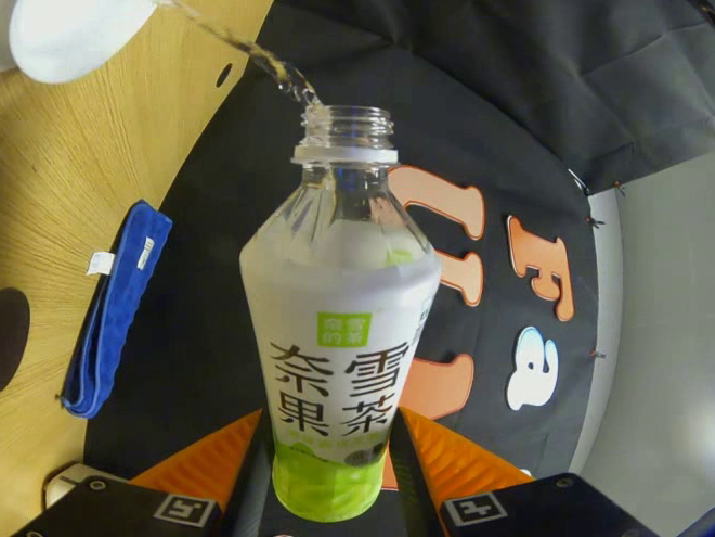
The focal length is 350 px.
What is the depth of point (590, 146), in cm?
95.0
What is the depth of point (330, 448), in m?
0.099
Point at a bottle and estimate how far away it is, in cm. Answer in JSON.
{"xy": [337, 259], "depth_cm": 7.7}
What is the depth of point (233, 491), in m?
0.076
